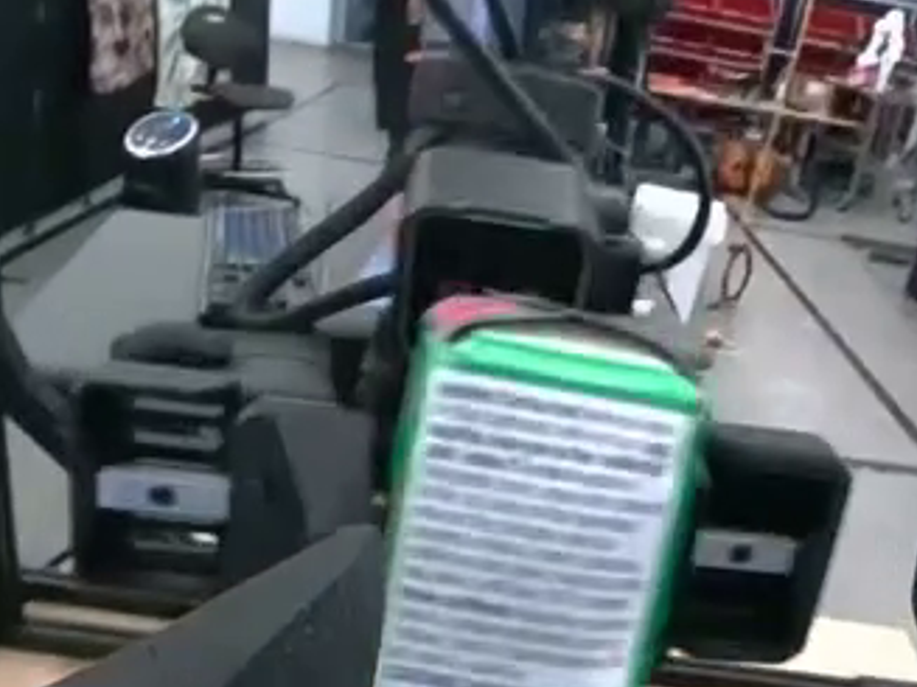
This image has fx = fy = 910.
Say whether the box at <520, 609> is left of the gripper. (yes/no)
yes

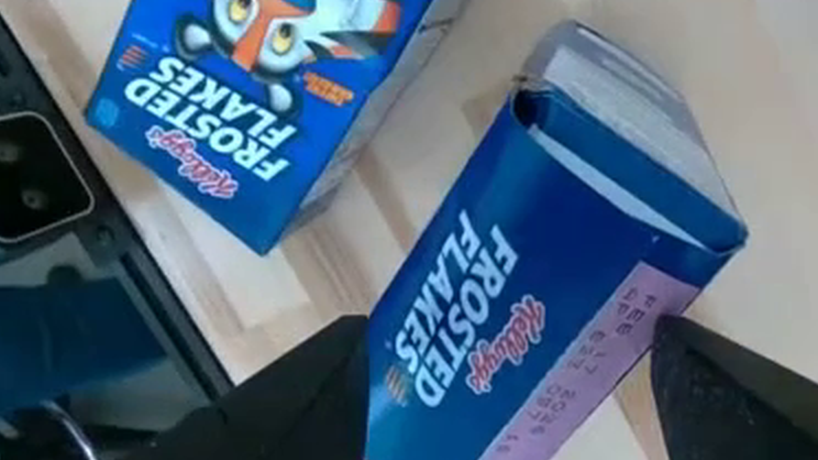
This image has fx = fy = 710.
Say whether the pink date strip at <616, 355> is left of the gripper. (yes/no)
no

